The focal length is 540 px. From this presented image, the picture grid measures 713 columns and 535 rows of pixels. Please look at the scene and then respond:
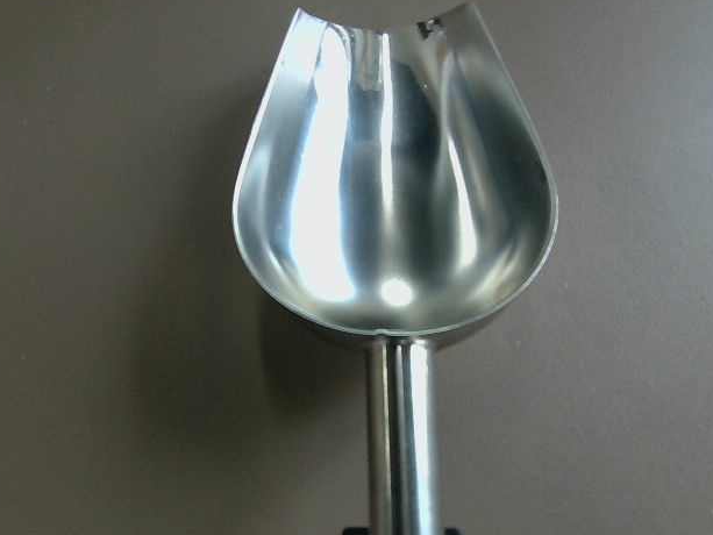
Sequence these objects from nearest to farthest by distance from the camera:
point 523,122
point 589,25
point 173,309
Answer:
point 523,122 → point 173,309 → point 589,25

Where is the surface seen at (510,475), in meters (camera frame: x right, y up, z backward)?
(0.050, -0.068, -0.176)

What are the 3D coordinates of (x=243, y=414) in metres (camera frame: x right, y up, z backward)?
(-0.038, -0.050, -0.184)

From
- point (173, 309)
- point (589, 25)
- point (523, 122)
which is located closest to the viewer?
point (523, 122)

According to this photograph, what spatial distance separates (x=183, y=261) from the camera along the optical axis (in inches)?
7.89

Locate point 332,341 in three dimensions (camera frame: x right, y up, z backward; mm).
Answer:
(-6, -19, -140)

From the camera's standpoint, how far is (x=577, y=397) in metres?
0.18

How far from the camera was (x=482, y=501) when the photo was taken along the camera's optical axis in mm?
173

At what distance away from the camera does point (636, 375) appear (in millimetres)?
183

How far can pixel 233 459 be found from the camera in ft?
0.59

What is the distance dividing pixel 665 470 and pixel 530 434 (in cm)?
4.4

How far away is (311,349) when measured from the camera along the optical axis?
189 millimetres

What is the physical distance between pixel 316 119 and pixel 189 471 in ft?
0.41

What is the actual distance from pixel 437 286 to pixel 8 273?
0.523 feet

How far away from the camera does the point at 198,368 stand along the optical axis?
0.619 feet

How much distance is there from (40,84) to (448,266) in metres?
0.19

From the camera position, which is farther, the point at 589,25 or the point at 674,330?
the point at 589,25

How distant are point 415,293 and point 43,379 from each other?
0.14 metres

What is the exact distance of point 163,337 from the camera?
0.19 meters

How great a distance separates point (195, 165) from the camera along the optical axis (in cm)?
21.2

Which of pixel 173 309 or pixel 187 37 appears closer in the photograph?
pixel 173 309

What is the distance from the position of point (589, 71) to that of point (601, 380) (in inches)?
4.88
